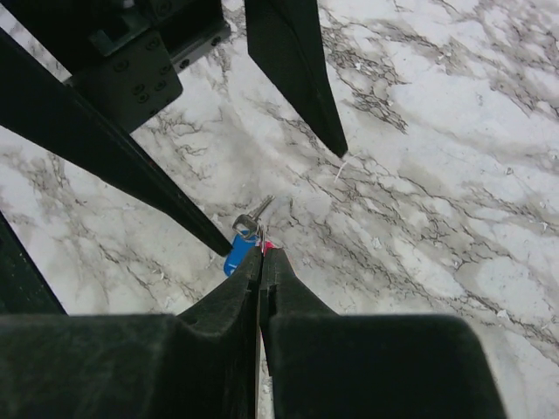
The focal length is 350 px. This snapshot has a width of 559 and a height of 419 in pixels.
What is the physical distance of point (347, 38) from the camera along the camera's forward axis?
379mm

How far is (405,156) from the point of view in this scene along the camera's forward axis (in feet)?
1.12

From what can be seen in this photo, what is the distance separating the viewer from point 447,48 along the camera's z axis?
363 millimetres

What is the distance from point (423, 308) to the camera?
30.7 centimetres

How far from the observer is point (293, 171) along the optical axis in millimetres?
350

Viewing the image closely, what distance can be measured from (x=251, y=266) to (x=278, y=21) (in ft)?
0.31

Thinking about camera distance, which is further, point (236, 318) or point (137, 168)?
point (137, 168)

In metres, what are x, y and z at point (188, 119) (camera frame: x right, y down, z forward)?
(-0.102, -0.101, 0.378)

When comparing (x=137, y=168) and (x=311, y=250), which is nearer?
(x=137, y=168)

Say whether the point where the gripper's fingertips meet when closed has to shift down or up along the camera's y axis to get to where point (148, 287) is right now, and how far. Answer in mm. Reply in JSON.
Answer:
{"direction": "down", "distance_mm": 58}

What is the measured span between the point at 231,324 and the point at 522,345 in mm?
324

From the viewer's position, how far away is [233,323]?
69mm

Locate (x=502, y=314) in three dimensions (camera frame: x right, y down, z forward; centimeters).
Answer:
(19.4, 9.1, 29.8)

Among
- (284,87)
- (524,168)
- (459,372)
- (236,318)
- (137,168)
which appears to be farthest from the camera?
(524,168)

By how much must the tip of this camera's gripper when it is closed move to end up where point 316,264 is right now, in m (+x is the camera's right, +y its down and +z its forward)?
(0.040, 0.033, 0.177)

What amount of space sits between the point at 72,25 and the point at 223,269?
0.25 meters

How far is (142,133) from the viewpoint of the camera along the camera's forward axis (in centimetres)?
38.0

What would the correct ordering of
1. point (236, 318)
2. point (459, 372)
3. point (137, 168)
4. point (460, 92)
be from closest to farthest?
point (459, 372)
point (236, 318)
point (137, 168)
point (460, 92)

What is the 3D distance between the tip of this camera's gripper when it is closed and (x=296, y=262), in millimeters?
183

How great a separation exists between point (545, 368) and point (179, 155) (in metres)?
0.39

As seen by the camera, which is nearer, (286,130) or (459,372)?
(459,372)

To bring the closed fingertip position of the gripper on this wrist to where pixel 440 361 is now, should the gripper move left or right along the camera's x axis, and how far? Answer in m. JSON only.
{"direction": "right", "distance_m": 0.021}

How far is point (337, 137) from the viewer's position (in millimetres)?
160

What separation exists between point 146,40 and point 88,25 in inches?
0.76

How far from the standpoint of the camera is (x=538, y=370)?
285mm

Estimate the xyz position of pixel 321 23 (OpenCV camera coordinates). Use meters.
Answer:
(0.046, -0.213, 0.388)

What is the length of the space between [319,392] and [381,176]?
32.7 cm
